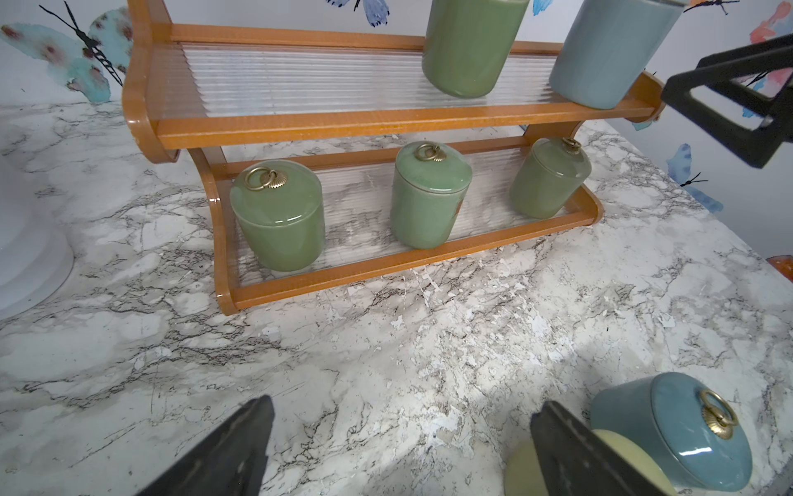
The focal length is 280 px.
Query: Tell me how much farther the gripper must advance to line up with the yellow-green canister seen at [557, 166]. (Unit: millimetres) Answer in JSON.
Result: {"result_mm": 277}
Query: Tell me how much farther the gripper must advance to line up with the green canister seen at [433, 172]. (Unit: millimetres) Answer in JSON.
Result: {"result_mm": 208}
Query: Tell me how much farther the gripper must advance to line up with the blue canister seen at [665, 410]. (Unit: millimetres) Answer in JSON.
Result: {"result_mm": 76}
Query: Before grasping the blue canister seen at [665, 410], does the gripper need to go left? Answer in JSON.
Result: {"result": false}
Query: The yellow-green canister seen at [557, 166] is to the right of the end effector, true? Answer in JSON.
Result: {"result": true}
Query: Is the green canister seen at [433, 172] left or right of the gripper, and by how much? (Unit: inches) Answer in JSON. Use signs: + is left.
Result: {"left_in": -1.3}
